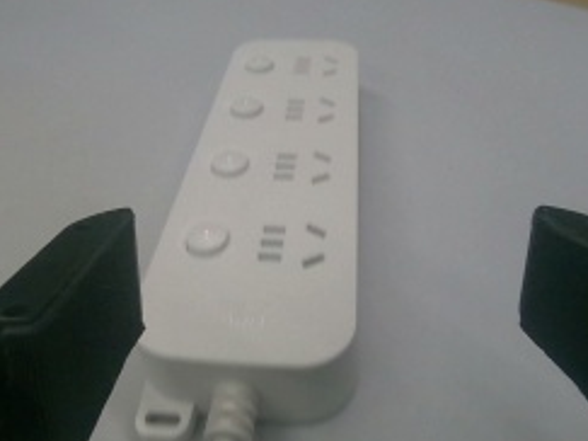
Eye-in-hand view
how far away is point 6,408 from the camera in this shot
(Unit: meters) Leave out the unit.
0.063
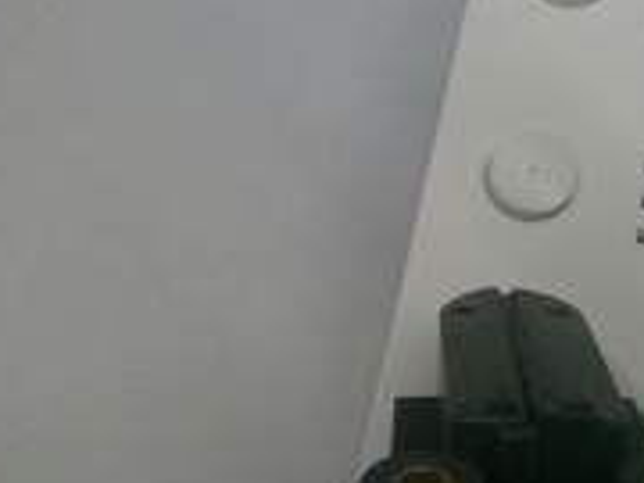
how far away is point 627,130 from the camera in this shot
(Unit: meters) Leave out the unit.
0.124
